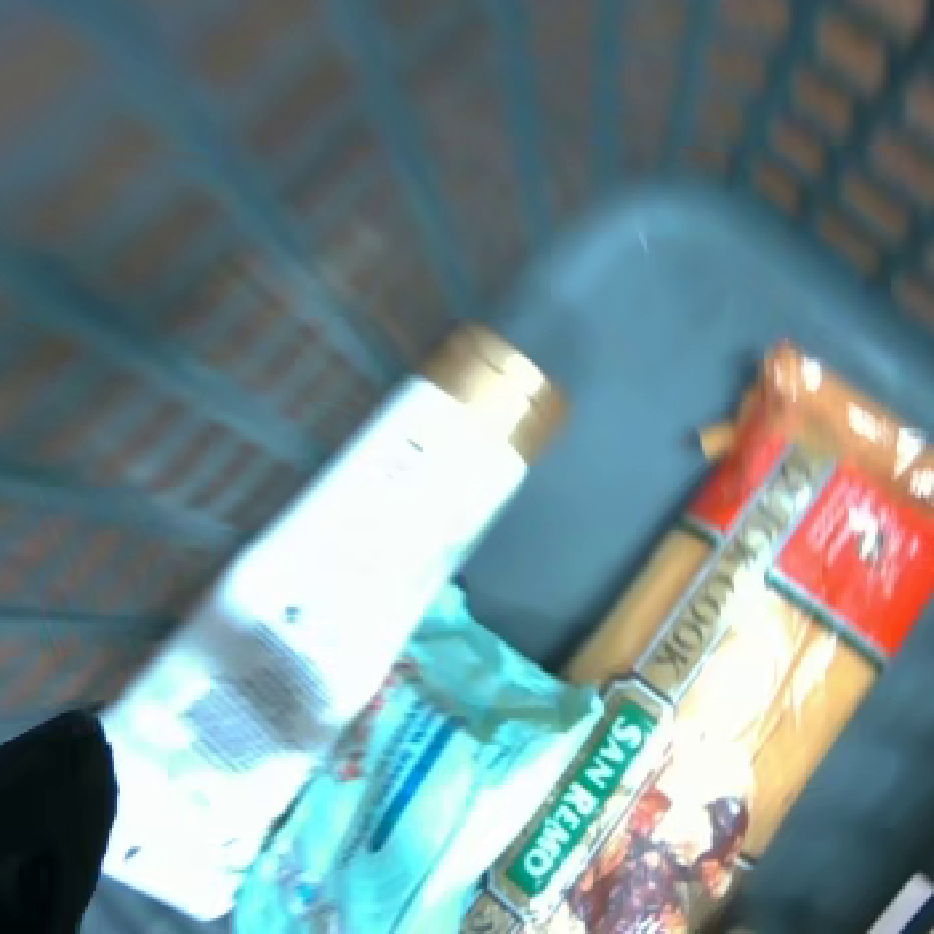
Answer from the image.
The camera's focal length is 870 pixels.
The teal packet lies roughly 18.4 cm from the fingertips.
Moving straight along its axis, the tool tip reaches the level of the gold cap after 21.1 cm.
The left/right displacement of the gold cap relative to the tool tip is 2.6 cm to the left.
